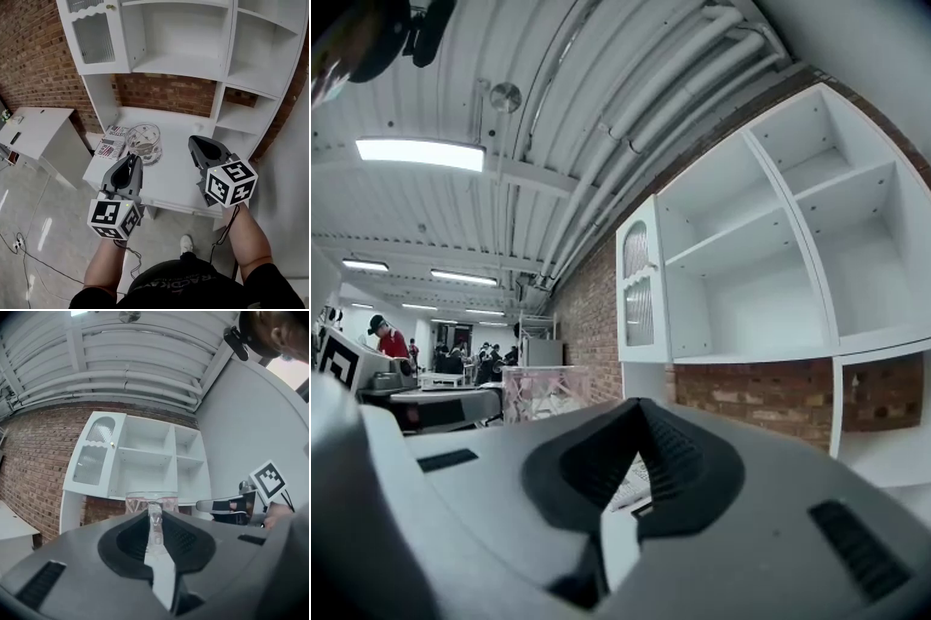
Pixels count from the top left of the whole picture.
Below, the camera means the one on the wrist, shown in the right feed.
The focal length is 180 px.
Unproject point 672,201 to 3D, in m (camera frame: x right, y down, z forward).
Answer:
(0.208, -0.454, 0.678)

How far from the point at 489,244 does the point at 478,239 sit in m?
0.21

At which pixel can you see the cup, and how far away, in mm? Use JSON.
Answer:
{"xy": [539, 391], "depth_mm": 184}

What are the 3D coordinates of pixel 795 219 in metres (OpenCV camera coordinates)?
(0.355, -0.190, 0.259)

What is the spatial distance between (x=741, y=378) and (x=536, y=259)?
353.6 centimetres

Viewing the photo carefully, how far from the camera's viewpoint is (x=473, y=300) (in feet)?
11.26

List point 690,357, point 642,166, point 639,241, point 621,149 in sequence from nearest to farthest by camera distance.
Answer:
1. point 690,357
2. point 639,241
3. point 642,166
4. point 621,149

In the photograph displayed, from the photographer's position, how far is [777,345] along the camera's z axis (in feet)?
1.49

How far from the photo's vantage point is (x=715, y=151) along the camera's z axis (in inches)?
17.01

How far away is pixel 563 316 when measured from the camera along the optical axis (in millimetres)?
3030

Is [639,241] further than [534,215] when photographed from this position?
No

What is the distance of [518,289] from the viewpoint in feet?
12.08

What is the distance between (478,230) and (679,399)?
3207 millimetres

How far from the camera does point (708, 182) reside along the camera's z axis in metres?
0.56

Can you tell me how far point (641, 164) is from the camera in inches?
44.41

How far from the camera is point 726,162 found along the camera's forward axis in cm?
46.3

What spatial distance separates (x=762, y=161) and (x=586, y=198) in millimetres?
1679

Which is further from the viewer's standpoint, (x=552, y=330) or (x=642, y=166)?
(x=552, y=330)
